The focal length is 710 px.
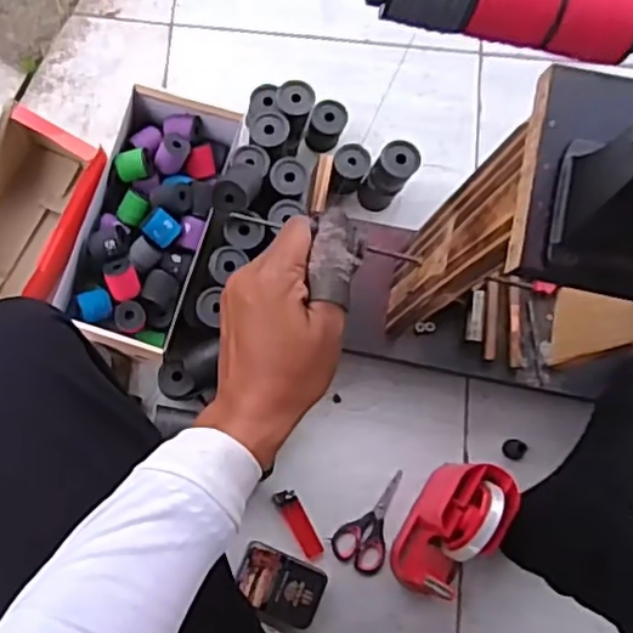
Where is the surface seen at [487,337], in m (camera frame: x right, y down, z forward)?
(0.173, 0.025, 0.832)

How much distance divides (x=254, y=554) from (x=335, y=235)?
43.5 cm

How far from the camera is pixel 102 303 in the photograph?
2.498 feet

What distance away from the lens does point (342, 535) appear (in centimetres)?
82.0

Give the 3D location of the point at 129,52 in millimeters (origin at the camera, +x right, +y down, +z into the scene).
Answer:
(-248, -342, 911)

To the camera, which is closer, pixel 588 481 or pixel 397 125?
pixel 588 481

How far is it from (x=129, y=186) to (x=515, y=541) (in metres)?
0.57

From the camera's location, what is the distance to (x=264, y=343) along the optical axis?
45.8cm

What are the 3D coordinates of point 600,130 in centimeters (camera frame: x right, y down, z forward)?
(17.6, -12.0, 52.9)

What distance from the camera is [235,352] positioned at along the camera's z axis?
1.539ft

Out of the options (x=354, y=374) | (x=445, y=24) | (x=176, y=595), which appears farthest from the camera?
(x=354, y=374)

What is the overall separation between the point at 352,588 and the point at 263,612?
10.9 centimetres

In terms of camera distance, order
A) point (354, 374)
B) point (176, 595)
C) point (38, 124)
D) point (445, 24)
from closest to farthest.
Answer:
1. point (445, 24)
2. point (176, 595)
3. point (38, 124)
4. point (354, 374)

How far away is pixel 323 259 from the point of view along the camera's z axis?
0.47m

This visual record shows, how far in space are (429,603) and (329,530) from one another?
5.33 inches

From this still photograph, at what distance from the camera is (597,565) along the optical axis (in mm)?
761

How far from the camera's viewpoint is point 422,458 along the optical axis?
871mm

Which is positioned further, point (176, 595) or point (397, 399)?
point (397, 399)

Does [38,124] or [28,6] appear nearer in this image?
[38,124]

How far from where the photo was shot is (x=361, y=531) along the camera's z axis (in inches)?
32.52

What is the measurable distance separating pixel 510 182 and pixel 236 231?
1.012ft

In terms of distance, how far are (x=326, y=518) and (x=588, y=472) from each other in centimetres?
27.3

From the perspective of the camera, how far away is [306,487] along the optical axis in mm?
825
